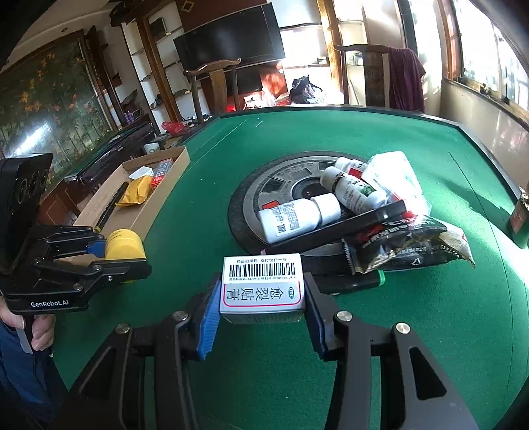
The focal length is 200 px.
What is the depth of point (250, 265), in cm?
11.4
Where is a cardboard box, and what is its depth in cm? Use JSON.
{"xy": [163, 195], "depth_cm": 31.6}
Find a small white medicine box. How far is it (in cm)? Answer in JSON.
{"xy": [263, 286], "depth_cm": 10.6}
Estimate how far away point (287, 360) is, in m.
0.129
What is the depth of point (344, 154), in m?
0.308
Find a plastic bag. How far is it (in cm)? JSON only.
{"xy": [397, 179], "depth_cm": 17.8}
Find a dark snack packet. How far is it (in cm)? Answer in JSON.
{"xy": [407, 245], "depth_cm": 13.0}
